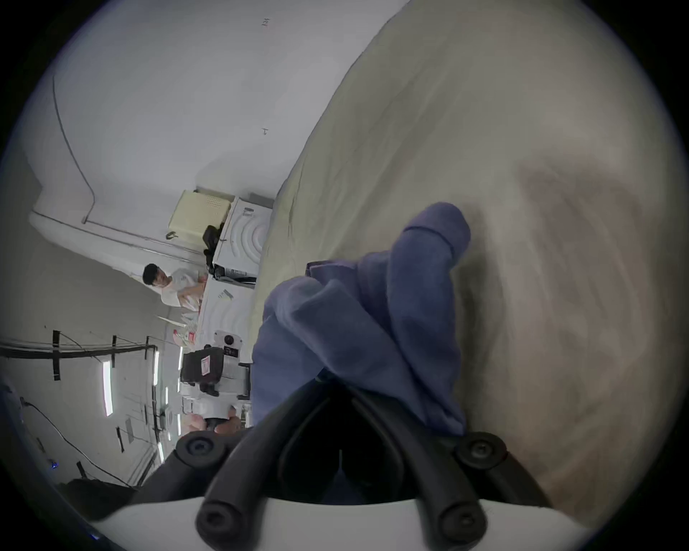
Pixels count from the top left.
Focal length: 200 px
[request] Looking at this photo, would you say pixel (364, 405) is nearer to the camera than pixel (206, 175)?
[reply] yes
[request] Looking at this photo, what's the depth of pixel (229, 399)? A rough figure will do. Answer in a sentence.
[reply] The picture puts pixel (229, 399) at a depth of 0.2 metres.
[request] Pixel (228, 181) and pixel (246, 198): which is further from the camera? Answer in a sentence.
[reply] Out of pixel (228, 181) and pixel (246, 198), the one further from the camera is pixel (246, 198).
[request] Say the depth of pixel (254, 229). A rough figure will do. Answer in a sentence.
[reply] Measured from the camera, pixel (254, 229) is 1.4 metres away.
[request] Depth of pixel (195, 246) from the viewer? A rough figure will do. Answer in a sentence.
[reply] Looking through the camera, pixel (195, 246) is about 1.8 metres away.
[request] Next, the distance between pixel (228, 181) and pixel (195, 246). A rough figure will do. Answer in a sentence.
[reply] The actual distance between pixel (228, 181) and pixel (195, 246) is close to 0.9 metres.
[request] Estimate the distance that separates pixel (206, 175) and pixel (229, 399). A rough figure will do. Answer in a sentence.
[reply] Pixel (206, 175) and pixel (229, 399) are 1.7 metres apart.
